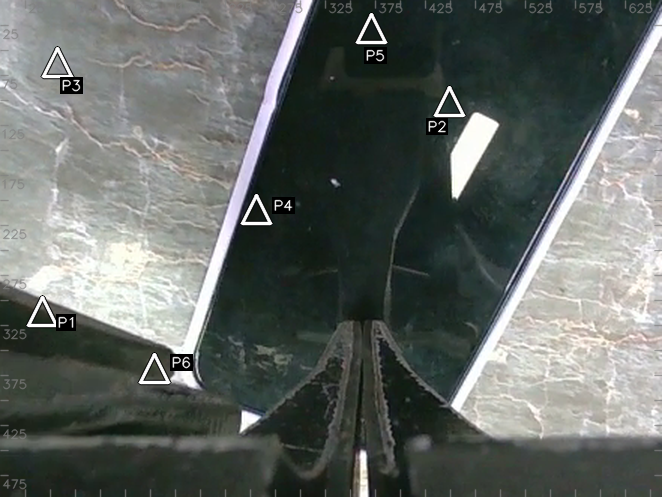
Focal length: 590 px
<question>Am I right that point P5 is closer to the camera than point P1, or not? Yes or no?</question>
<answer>no</answer>
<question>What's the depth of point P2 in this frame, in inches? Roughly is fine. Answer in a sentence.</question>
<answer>Its depth is about 5 inches.</answer>
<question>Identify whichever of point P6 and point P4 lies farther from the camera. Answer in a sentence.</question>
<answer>The farther one is point P4.</answer>
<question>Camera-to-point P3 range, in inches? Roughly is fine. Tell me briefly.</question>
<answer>6 inches, roughly.</answer>
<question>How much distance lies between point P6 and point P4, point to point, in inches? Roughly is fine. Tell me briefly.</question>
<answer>Around 2 inches.</answer>
